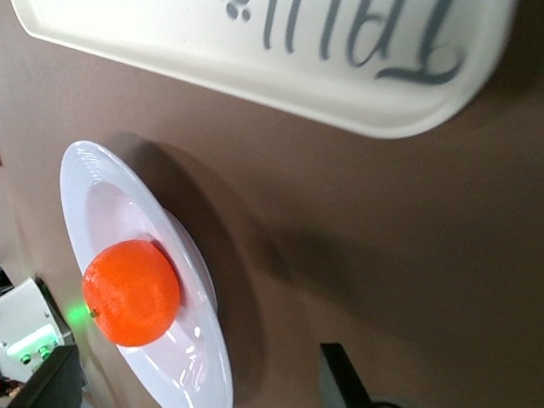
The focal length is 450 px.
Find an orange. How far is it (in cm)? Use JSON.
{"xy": [129, 284], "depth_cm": 29.6}
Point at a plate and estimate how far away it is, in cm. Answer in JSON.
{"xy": [111, 208], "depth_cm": 34.5}
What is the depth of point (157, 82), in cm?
26.4
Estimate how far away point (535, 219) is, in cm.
12.7
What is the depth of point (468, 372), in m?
0.162
